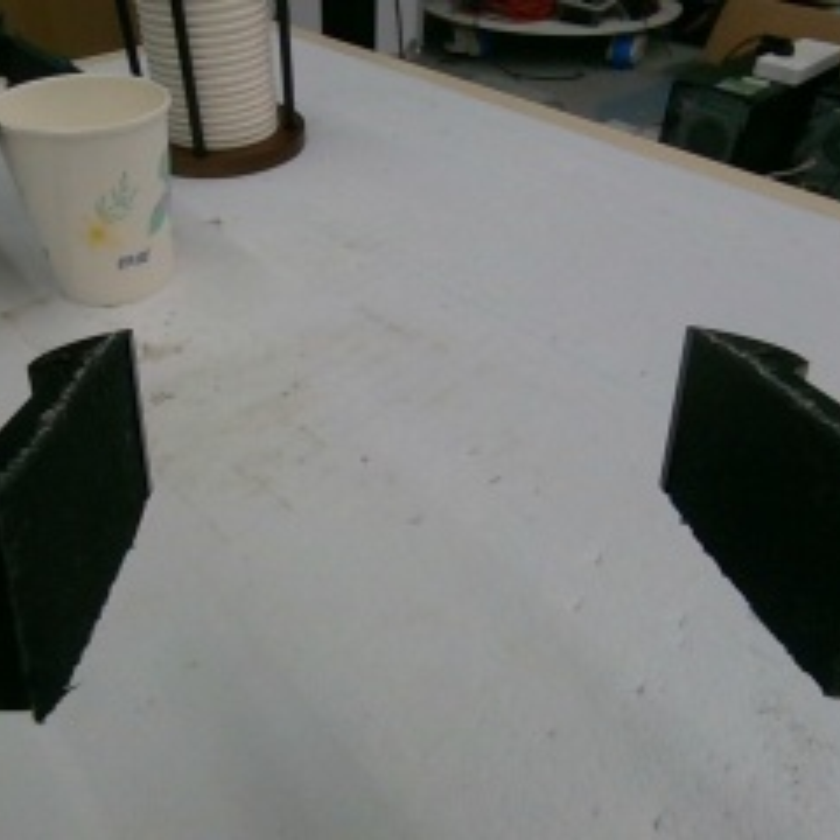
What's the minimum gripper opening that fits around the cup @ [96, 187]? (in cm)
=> Around 6.0 centimeters, I'd say.
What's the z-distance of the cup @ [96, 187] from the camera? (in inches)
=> Around 11.8 inches.
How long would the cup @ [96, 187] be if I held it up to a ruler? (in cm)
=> It's about 9.9 centimeters long.
